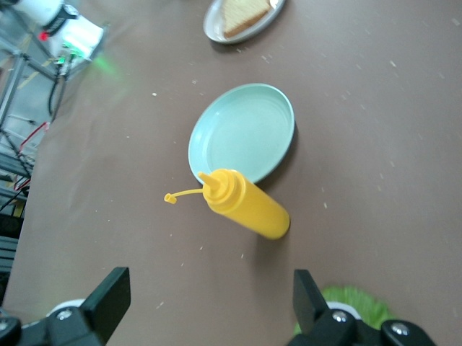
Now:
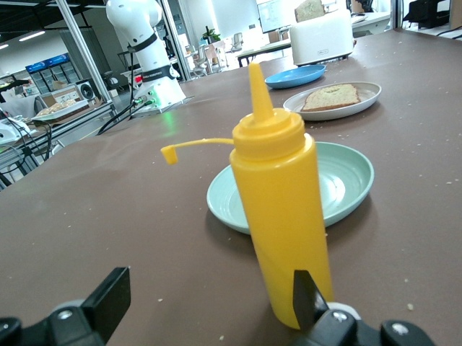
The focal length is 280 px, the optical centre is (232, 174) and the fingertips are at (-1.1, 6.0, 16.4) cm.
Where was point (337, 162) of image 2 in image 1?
[268, 98]
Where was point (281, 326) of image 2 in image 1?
[269, 241]
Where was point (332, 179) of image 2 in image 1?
[269, 117]
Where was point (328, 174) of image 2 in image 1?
[265, 113]
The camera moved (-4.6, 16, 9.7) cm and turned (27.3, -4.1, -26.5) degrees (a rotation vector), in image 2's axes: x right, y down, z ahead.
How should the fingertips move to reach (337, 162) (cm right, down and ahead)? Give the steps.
In image 1: (268, 98)
Lens distortion: small
Corrected for the turn = (268, 98) rotated by (-27.3, 4.1, 26.5) degrees = (288, 259)
Shift in y = 259 - 162 = 97 px
Pixels from centre = 259 - 174 = 85 px
Depth = (focal length · move down - pixels from centre · move ahead) / shift = (280 · 16 - 85 · 9.7) / 97 = (4480 - 824.5) / 97 = 3655.5 / 97 = 37.7 cm
Right of the camera = (x - centre x) · depth / focal length = (337 - 232) · 37.7 / 280 = 14.1 cm
Down from the camera = (y - centre y) · depth / focal length = (162 - 174) · 37.7 / 280 = -1.6 cm
Offset = (right, down, depth) - fingertips = (14.1, -1.6, 37.7) - (-1.1, 6.0, 16.4) = (15.2, -7.6, 21.3) cm
Between the fingers? no
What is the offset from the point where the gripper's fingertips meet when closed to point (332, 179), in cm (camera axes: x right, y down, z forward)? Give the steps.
In image 1: (269, 117)
Lens distortion: small
Corrected for the turn = (269, 117) rotated by (-27.3, 4.1, 26.5) degrees = (282, 278)
Shift in y = 278 - 179 = 99 px
Pixels from centre = 278 - 174 = 104 px
Depth = (focal length · move down - pixels from centre · move ahead) / shift = (280 · 16 - 104 · 9.7) / 99 = (4480 - 1008.8) / 99 = 3471.2 / 99 = 35.1 cm
Right of the camera = (x - centre x) · depth / focal length = (332 - 232) · 35.1 / 280 = 12.5 cm
Down from the camera = (y - centre y) · depth / focal length = (179 - 174) · 35.1 / 280 = 0.6 cm
Offset = (right, down, depth) - fingertips = (12.5, 0.6, 35.1) - (-1.1, 6.0, 16.4) = (13.6, -5.4, 18.7) cm
Between the fingers? no
